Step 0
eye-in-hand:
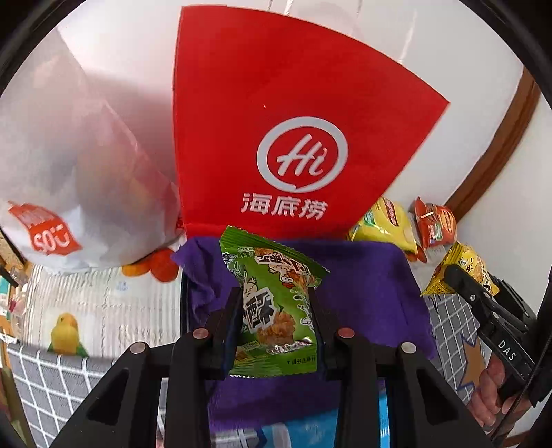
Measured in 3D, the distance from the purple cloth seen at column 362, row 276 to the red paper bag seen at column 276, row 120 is 25.9 centimeters.
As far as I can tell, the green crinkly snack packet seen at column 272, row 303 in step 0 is 9.2 centimeters from the camera.
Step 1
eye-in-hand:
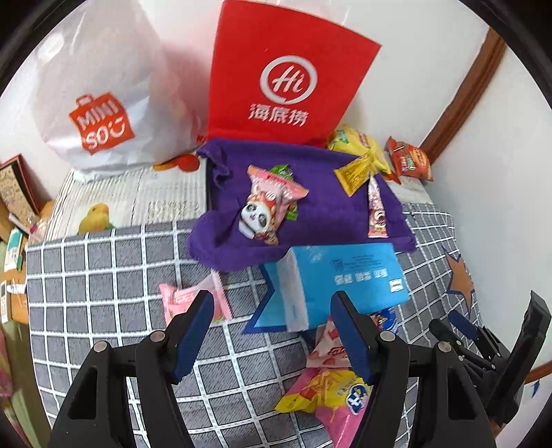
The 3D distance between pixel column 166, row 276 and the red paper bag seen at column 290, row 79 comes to 31.5 centimeters.
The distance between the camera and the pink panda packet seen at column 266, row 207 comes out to 24.2 centimeters.
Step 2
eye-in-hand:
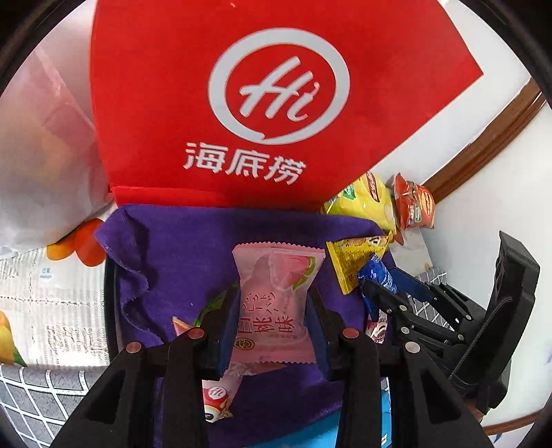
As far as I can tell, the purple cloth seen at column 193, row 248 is 19.5 centimeters from the camera.
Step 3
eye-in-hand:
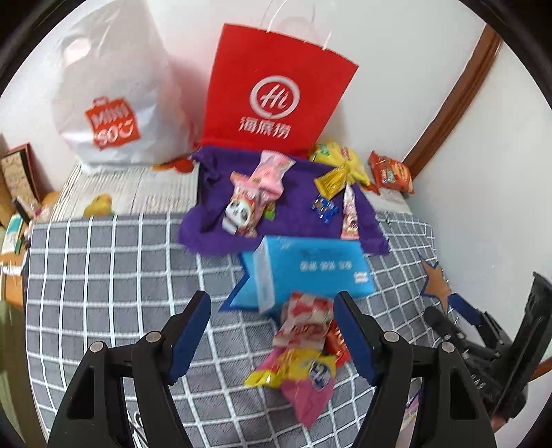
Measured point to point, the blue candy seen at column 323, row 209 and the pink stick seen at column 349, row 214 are 5.4 centimeters apart.
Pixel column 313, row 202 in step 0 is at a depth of 22.8 centimeters.
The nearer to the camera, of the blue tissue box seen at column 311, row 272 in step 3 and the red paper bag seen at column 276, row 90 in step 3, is the blue tissue box.
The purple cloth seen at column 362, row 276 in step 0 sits 30.6 centimeters from the camera.
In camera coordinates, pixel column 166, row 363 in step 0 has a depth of 6.1 centimeters.
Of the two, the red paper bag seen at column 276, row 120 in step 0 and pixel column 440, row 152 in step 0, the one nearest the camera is the red paper bag seen at column 276, row 120 in step 0.
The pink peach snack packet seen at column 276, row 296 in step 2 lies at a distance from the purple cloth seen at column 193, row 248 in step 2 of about 11.6 centimeters.
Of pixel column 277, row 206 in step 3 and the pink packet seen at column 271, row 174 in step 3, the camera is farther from pixel column 277, row 206 in step 3.
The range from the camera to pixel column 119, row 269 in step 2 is 13.9 centimeters.
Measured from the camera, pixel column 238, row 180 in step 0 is 19.3 centimeters away.
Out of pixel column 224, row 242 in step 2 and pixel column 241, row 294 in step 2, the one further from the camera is pixel column 224, row 242 in step 2.
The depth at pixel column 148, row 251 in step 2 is 17.2 centimeters.
